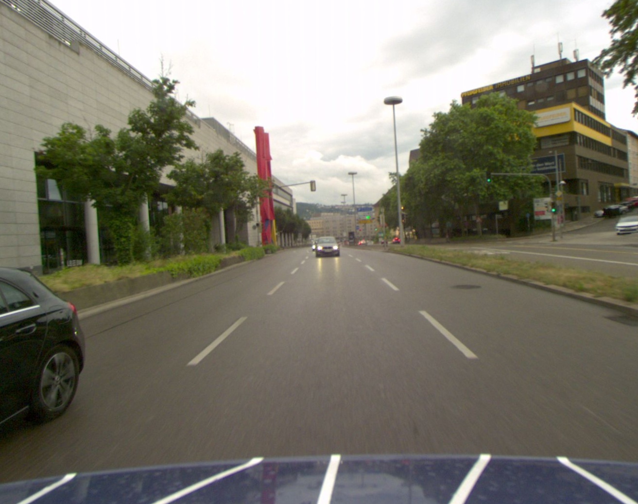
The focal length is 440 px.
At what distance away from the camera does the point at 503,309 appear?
8582mm

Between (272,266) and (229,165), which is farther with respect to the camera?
(229,165)

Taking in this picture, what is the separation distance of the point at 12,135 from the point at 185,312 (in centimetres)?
1653

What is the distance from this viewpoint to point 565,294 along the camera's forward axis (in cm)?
916

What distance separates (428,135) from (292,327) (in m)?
54.2

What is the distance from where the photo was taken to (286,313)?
30.2ft

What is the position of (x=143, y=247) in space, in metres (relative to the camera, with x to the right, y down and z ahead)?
(-7.91, -0.22, 20.53)

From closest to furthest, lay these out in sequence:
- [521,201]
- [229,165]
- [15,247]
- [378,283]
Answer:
[378,283]
[15,247]
[229,165]
[521,201]

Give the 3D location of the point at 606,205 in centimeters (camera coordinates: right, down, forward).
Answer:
(4812, -787, 7128)

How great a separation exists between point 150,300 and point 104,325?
3085 millimetres

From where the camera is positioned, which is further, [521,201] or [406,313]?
[521,201]

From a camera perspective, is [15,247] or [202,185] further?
[202,185]

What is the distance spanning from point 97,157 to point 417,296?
14.6 m

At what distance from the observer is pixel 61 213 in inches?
1028

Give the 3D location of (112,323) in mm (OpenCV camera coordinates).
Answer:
(-4098, 1418, 9108)

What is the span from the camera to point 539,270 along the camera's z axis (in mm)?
12956

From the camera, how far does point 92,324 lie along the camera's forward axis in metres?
9.03

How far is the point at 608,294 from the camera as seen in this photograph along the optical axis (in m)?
8.47

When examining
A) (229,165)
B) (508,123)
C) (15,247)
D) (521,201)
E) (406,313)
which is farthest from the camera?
(521,201)

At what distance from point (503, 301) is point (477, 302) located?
0.54 metres

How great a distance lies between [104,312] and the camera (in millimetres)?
9915

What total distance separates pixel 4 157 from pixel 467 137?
47.0 meters

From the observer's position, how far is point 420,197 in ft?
236
